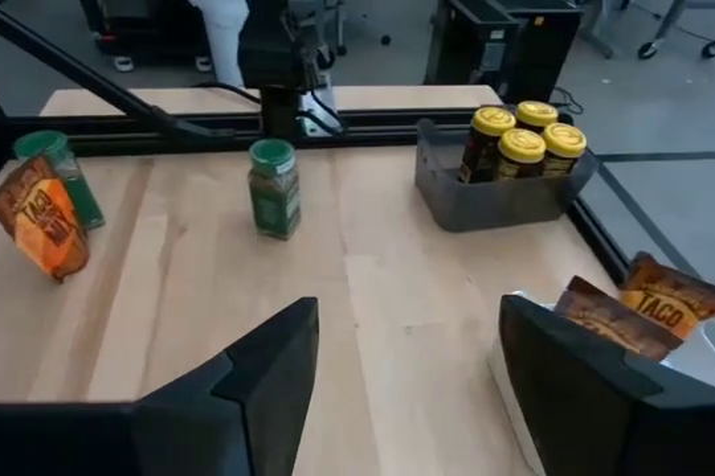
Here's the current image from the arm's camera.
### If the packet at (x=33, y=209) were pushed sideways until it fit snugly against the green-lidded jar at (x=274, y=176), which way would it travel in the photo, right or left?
right

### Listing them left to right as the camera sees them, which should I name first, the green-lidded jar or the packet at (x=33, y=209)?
the packet

